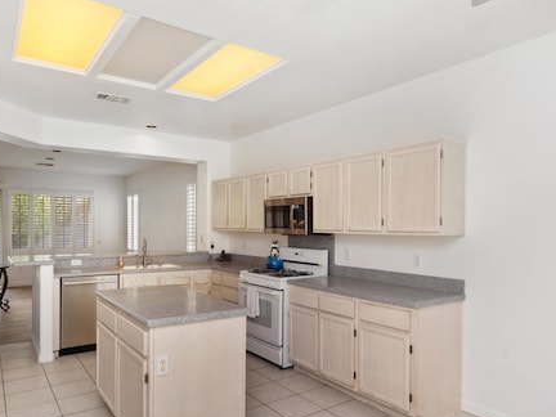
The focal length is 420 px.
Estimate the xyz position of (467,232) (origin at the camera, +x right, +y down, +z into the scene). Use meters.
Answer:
(1.42, 0.18, 3.16)

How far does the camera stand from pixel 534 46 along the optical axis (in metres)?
2.85

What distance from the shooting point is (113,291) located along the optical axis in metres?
3.15

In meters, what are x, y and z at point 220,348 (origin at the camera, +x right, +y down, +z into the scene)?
(-0.35, 0.85, 2.47)

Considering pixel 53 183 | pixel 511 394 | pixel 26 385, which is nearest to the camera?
pixel 511 394

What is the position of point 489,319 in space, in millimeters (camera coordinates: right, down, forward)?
(1529, 809, 3008)

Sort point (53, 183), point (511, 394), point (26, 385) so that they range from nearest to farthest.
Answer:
point (511, 394) < point (26, 385) < point (53, 183)

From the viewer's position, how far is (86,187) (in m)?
9.88

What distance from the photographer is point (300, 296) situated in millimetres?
3847

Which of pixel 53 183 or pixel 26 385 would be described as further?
pixel 53 183

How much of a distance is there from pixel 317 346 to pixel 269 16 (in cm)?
263

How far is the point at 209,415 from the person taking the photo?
2.41m

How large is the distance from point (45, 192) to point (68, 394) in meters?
7.15

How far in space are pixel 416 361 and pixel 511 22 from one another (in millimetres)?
2236

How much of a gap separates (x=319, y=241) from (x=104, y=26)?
9.04 ft

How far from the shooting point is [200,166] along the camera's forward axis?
606 centimetres

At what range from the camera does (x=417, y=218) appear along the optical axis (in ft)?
10.3

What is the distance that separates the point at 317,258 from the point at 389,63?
2015 millimetres

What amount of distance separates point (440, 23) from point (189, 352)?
2.47 metres

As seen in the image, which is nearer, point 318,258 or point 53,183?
point 318,258

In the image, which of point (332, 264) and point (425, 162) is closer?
point (425, 162)

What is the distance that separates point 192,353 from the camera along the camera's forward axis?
2362 mm

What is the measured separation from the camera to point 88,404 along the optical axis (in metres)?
3.17
